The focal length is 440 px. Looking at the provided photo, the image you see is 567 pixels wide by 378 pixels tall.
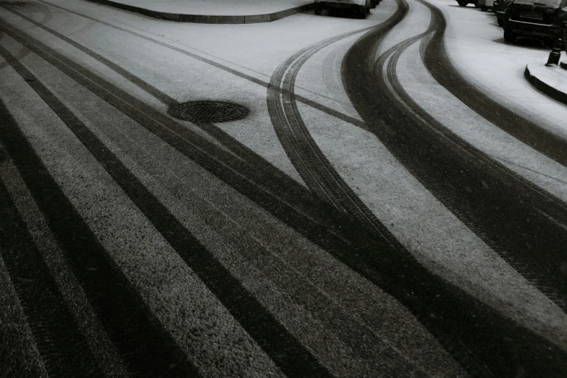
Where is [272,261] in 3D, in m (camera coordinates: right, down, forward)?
(-0.08, 0.50, 3.10)

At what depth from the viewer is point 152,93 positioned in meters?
6.80

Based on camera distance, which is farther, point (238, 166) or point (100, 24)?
point (100, 24)

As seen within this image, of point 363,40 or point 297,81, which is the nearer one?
point 297,81

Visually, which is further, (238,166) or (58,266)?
(238,166)

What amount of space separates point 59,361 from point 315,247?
1754mm

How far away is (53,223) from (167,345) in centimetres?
162

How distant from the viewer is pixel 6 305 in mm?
2605

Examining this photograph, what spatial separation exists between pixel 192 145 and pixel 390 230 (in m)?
2.46

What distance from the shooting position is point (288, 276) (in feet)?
9.69

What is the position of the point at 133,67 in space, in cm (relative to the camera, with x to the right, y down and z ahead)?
(-281, -227, 833)

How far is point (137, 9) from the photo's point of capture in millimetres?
16484

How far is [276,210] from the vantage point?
12.2 feet

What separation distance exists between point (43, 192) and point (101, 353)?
2031 millimetres

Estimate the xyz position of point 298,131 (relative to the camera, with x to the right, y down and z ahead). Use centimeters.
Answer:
(19, -72, 557)

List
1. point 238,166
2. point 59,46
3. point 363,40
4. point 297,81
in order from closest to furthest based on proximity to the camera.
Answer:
point 238,166, point 297,81, point 59,46, point 363,40

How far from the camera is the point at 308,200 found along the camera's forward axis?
391 centimetres

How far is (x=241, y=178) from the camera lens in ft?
13.9

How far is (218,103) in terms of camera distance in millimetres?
6434

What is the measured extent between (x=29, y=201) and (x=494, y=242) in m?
3.77

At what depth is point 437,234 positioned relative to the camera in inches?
139

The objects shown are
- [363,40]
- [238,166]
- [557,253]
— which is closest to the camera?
[557,253]

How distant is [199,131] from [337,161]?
1.74 metres
